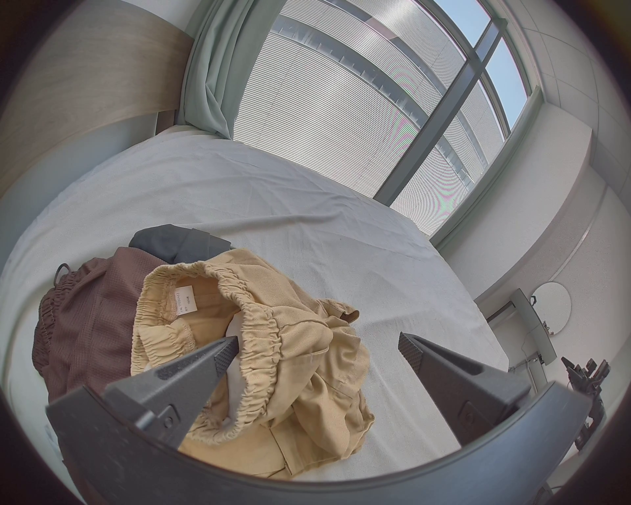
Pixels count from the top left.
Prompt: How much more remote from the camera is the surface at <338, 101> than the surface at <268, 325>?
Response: 716mm

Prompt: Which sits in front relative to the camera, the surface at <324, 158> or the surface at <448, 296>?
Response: the surface at <448, 296>

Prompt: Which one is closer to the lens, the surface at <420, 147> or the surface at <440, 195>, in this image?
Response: the surface at <420, 147>

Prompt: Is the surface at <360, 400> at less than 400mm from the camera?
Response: yep

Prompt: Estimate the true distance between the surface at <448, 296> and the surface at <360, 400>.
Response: 733mm

